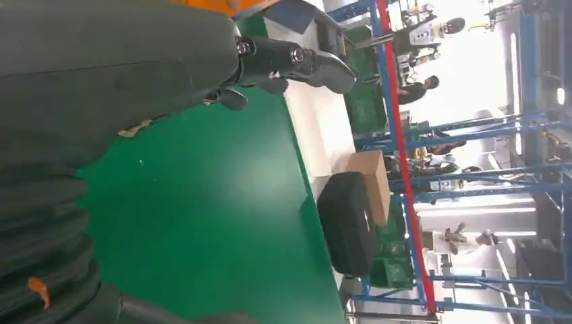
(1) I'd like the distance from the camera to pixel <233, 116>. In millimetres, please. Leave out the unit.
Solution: 484
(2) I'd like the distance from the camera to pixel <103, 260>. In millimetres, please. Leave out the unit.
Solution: 274
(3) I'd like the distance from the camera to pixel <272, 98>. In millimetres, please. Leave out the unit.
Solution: 608
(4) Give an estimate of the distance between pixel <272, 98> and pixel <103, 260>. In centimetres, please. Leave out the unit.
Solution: 43.0
